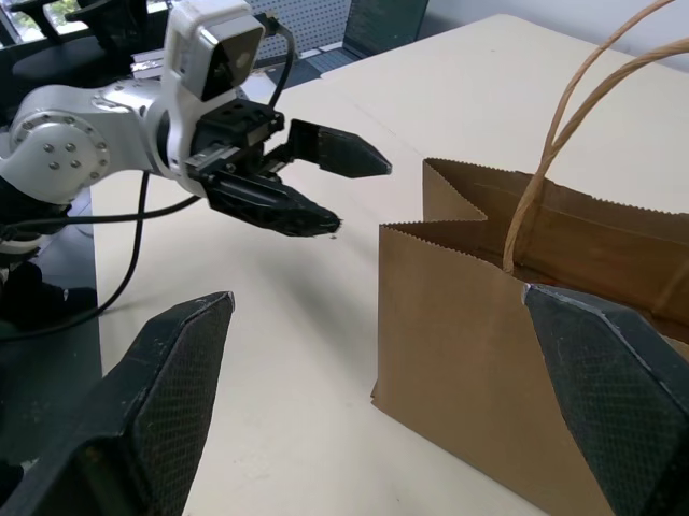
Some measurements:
Give the 3D distance separating pixel column 190, row 380 and pixel column 55, row 144. Measure in centimeters. A rough figure will do. Answer: 24
which one closer to camera, pixel column 193, row 104 or pixel column 181, row 418? Answer: pixel column 181, row 418
Which is more close to camera, pixel column 55, row 144 or pixel column 158, row 425? Answer: pixel column 158, row 425
Is pixel column 190, row 380 further back in the scene than pixel column 383, row 226? Reply YES or NO. Answer: NO
pixel column 626, row 406 further than 12 centimetres from cam
Reply YES or NO. Answer: NO
Between pixel column 181, row 418 and pixel column 193, row 104, how far is it? Measure in centimeters. A rough figure will do. Answer: 20
